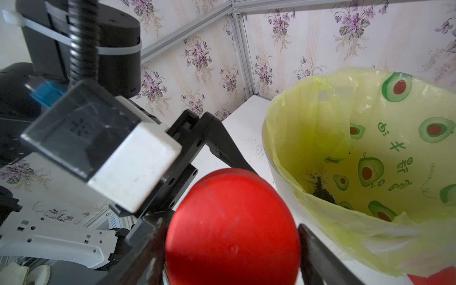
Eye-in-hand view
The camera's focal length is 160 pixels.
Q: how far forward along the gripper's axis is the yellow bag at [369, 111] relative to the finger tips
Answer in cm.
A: 23.4 cm
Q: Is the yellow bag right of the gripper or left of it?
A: Right
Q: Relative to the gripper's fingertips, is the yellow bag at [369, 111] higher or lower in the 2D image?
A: Higher
